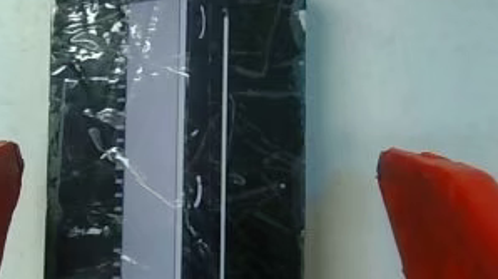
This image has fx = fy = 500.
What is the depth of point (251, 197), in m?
0.100
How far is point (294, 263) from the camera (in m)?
0.100
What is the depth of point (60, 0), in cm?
10.1
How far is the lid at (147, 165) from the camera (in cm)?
10.0
